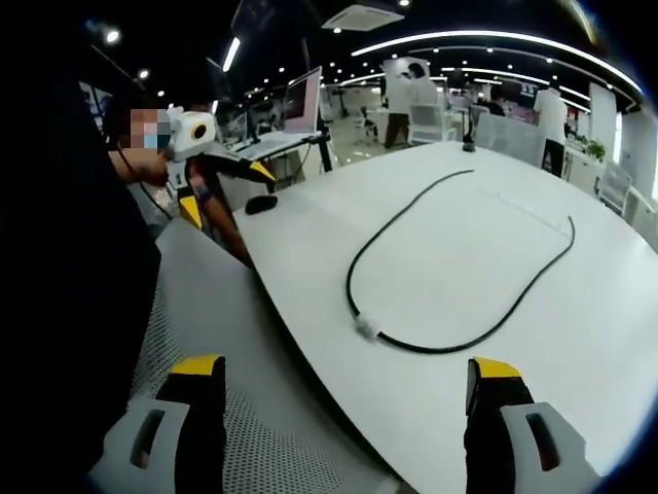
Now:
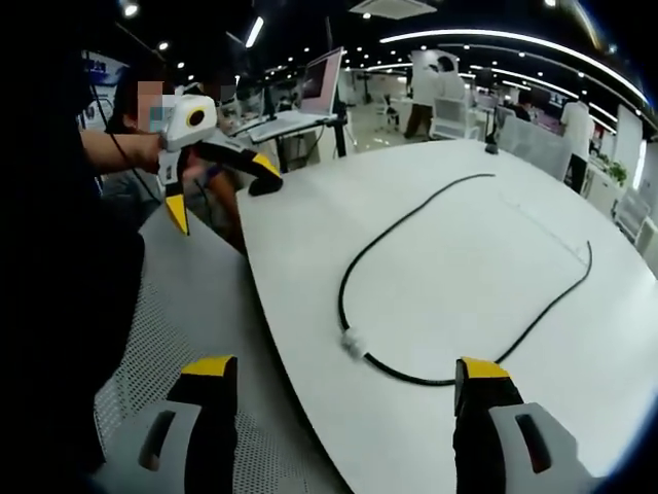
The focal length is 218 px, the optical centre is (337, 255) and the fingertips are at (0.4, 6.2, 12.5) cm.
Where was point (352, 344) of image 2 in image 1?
[365, 326]
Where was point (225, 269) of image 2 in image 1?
[234, 280]
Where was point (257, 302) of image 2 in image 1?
[270, 304]
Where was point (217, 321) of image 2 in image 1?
[234, 324]
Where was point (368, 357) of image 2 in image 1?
[381, 336]
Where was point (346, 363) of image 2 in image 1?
[362, 344]
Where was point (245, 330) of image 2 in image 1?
[259, 332]
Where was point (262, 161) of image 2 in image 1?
[259, 167]
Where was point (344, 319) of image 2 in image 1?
[354, 306]
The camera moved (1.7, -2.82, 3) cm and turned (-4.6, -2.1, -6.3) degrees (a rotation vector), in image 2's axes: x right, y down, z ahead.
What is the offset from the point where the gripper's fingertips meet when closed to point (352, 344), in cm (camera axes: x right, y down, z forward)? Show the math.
Same point in image 1: (365, 326)
Lens distortion: small
With the camera's turn undone = (365, 326) rotated by (4.6, 2.1, 6.3) degrees = (366, 310)
Parallax in y = 310 - 344 = -34 px
Pixels from centre = 310 - 255 = 55 px
Depth = (focal length * move down - pixels from centre * move ahead) / parallax = (218 * (-2.82) - 55 * 3) / (-34) = (-614.76 - 165) / (-34) = -779.76 / (-34) = 22.9 cm
Right of the camera: about 1.6 cm
Down from the camera: about 9.9 cm
From the fingertips = (right, down, depth) - fingertips = (1.6, 9.9, 22.9) - (0.4, 6.2, 12.5) = (1.2, 3.7, 10.4) cm
Between the fingers? no
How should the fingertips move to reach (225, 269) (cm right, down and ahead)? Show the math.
Same point in image 1: (234, 280)
Lens distortion: too large to triangulate
Depth by eye: about 31.3 cm
Right of the camera: about -17.8 cm
Down from the camera: about 2.2 cm
From the fingertips = (right, down, depth) - fingertips = (-17.8, 2.2, 31.3) - (0.4, 6.2, 12.5) = (-18.2, -4.0, 18.8) cm
Between the fingers? no
